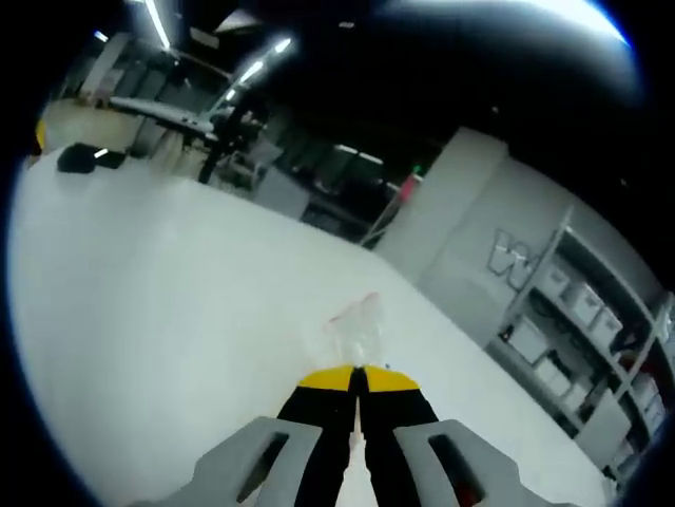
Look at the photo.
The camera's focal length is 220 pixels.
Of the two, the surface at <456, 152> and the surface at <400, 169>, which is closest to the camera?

The surface at <456, 152>.

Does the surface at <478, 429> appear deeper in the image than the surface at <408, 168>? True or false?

False.

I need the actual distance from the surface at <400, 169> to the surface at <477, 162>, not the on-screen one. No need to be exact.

~4 feet.

